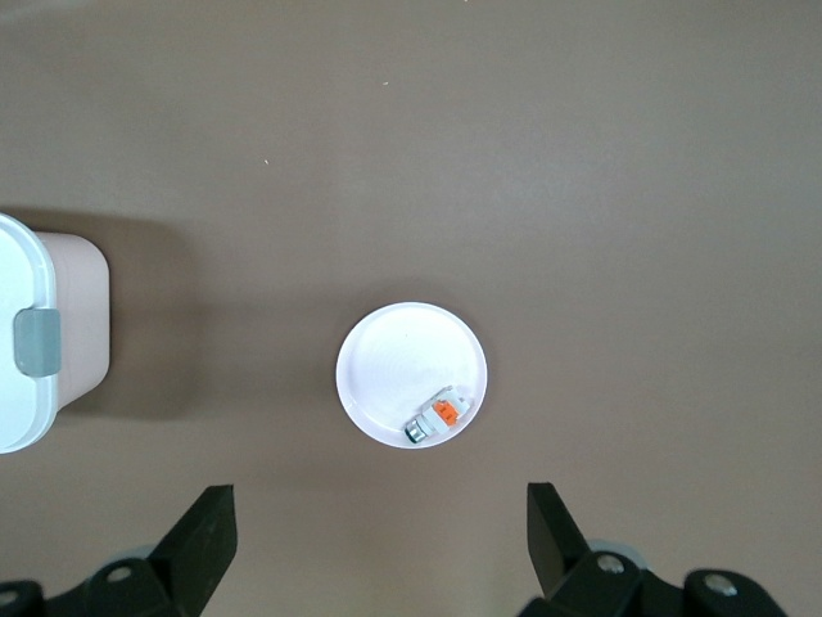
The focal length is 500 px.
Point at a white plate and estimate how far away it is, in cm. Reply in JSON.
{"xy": [409, 350], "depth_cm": 61.7}
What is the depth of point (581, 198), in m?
0.59
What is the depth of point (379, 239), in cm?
60.2
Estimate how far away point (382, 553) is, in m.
0.66
